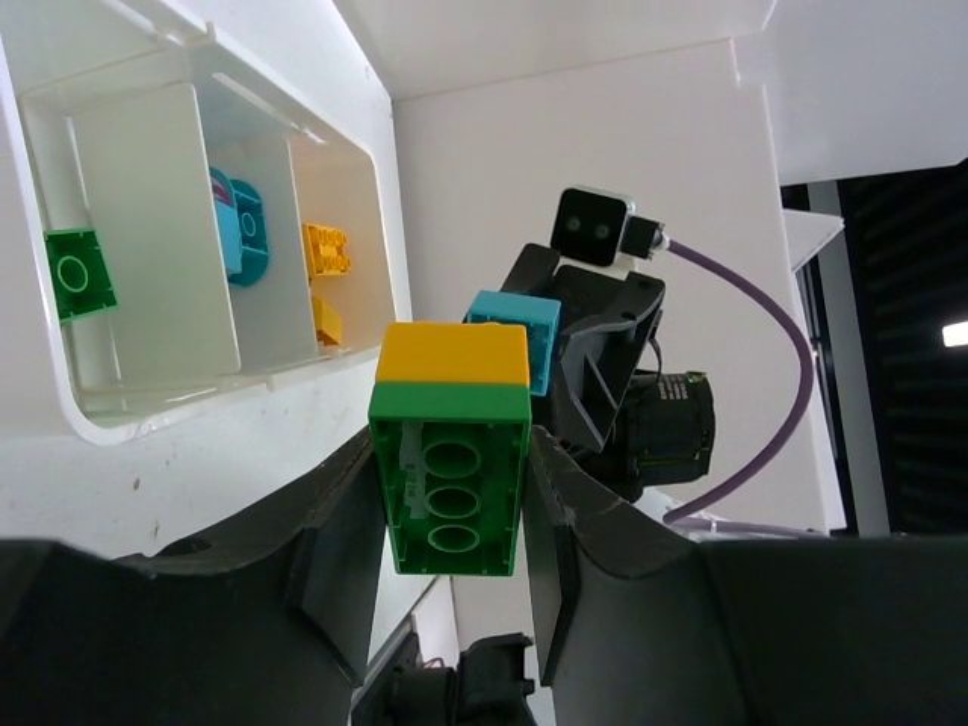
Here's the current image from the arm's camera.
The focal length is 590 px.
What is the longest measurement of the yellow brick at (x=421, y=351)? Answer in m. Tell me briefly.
Roughly 0.032m at its longest.
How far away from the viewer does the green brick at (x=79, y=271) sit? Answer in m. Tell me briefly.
Depth: 0.217m.
